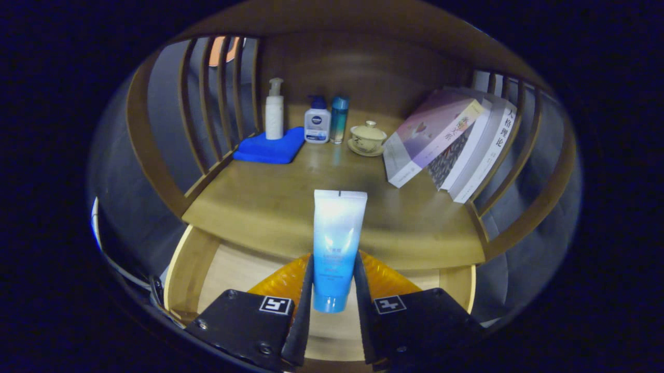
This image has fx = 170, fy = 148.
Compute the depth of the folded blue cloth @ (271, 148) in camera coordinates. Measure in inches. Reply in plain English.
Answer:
It's roughly 12.3 in from the lens.
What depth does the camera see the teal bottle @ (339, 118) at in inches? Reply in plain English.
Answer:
Somewhere near 13.7 in.
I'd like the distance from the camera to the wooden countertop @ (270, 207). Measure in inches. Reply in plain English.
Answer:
It's 9.2 in away.
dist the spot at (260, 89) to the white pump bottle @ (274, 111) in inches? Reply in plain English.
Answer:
Looks like 3.8 in.
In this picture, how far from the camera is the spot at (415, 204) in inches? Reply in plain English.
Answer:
Roughly 10.3 in from the viewpoint.
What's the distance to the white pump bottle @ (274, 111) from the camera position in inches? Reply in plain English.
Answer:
That's 12.9 in.
